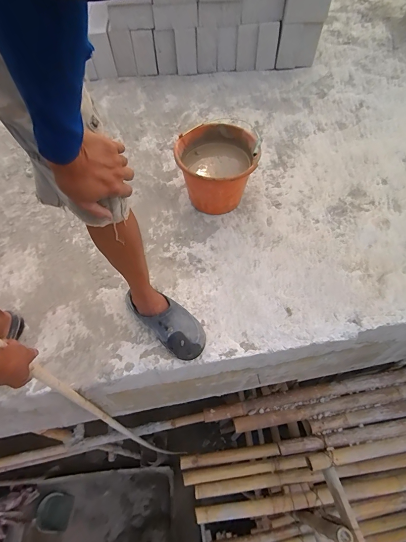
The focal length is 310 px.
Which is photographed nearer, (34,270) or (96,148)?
(96,148)

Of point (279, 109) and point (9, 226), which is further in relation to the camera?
point (279, 109)

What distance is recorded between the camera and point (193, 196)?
3.444 feet

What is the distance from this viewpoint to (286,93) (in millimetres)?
1484

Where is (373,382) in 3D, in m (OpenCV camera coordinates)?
(0.747, 0.490, 1.374)

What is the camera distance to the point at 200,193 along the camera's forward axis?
38.97 inches

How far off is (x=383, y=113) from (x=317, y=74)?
378 mm

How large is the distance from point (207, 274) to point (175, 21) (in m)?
1.197

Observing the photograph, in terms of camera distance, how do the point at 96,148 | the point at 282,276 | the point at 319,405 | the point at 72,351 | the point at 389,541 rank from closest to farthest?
the point at 96,148
the point at 72,351
the point at 282,276
the point at 319,405
the point at 389,541

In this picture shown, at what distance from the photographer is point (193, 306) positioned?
92.5 cm

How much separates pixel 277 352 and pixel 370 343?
12.69 inches

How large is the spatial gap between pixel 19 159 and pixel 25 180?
0.105 metres

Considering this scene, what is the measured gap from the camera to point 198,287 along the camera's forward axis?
964 millimetres

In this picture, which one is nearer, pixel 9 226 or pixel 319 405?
pixel 9 226

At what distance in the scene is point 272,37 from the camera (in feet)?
4.811

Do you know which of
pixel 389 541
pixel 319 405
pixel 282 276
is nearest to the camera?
pixel 282 276

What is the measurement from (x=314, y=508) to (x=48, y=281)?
166.9 centimetres

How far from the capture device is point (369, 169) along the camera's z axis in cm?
122.8

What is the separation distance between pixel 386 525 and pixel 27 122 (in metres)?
2.847

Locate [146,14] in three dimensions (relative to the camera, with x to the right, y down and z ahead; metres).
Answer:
(-0.247, -1.128, 1.375)

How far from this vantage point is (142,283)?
77.7 centimetres

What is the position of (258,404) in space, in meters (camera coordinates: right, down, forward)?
(0.235, 0.565, 1.330)

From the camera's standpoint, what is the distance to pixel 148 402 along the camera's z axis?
1.056 meters
